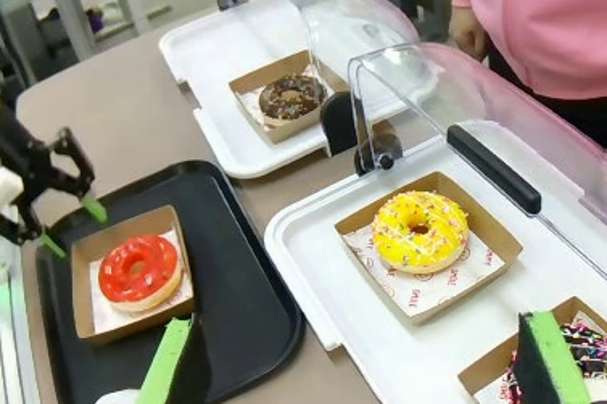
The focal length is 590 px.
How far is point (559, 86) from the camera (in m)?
0.66
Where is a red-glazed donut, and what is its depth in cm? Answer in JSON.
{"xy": [142, 272], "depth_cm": 56.5}
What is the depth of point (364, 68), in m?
0.58
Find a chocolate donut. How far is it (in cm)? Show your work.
Location: (289, 98)
Endpoints: (262, 112), (321, 82)
Size in the image = √((321 − 262)² + (112 − 82)²) = 66 px
Physical size ≈ 8.8 cm
Distance = focal length × physical size ÷ size in the image = 590 × 8.8 ÷ 66 = 78.7 cm
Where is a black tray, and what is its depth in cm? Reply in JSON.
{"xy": [253, 321], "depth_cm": 53.8}
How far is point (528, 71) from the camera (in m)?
0.68
